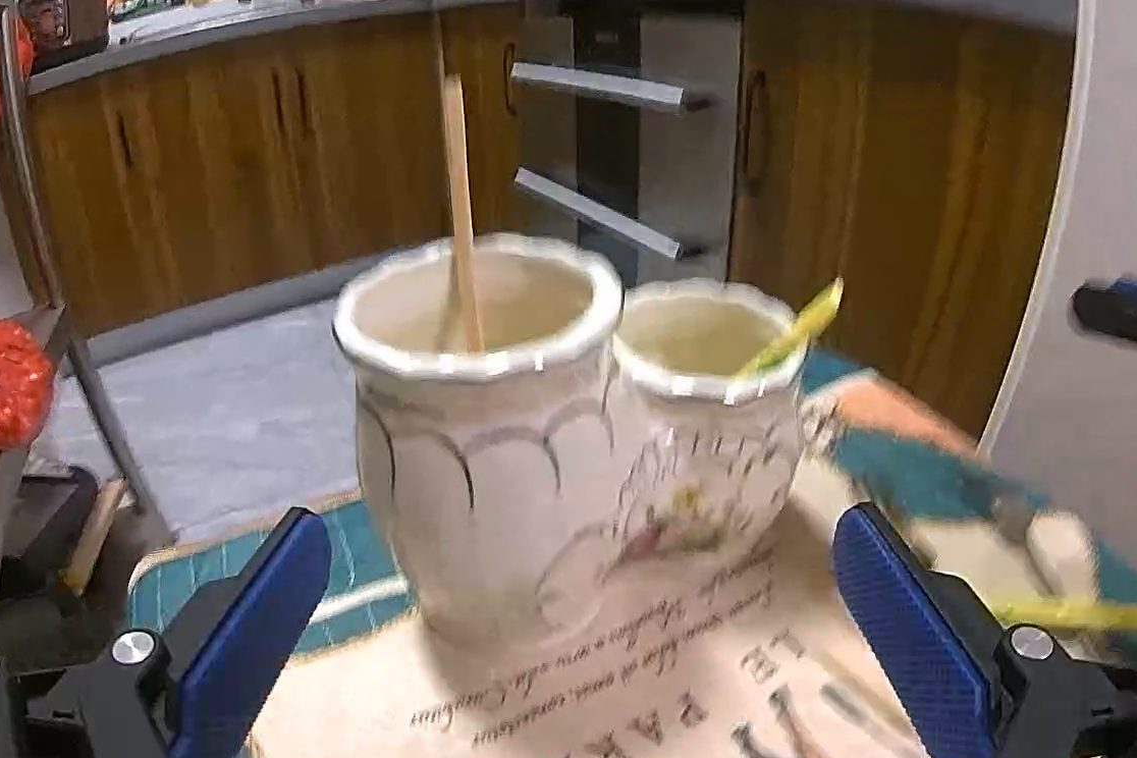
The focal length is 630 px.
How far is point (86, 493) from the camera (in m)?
0.624
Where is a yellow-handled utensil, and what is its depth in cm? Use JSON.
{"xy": [818, 315], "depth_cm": 20.8}
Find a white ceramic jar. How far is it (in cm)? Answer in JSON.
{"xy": [490, 481], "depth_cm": 16.0}
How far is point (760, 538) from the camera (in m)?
0.264
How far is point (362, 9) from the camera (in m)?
1.300
